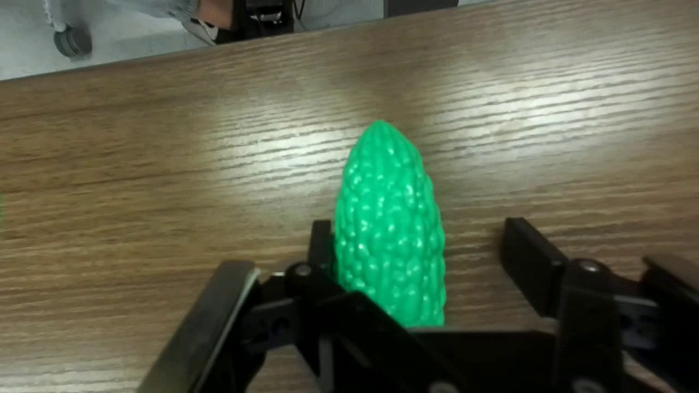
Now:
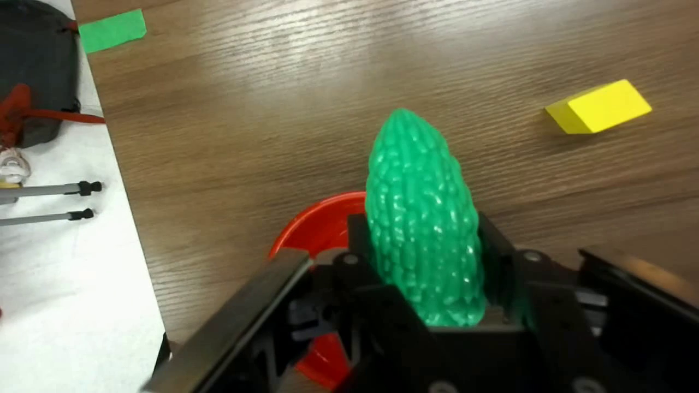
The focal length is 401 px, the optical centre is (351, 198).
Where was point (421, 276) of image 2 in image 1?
moved
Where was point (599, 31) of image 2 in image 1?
out of view
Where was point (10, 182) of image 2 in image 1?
out of view
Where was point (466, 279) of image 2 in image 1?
moved
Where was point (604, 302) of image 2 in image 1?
on the gripper
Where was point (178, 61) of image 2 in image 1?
[23, 286]
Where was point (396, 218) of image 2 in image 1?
moved
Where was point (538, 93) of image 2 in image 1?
out of view
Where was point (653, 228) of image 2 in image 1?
out of view
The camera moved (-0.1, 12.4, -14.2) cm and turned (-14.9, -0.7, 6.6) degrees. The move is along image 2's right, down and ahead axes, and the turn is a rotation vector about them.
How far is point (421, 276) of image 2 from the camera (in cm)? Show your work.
Match in image 1: it moved, so can't triangulate
Estimated depth ≈ 14.4 cm
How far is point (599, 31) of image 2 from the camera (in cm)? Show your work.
Match in image 1: out of view, so can't triangulate
Estimated depth ≈ 30.1 cm
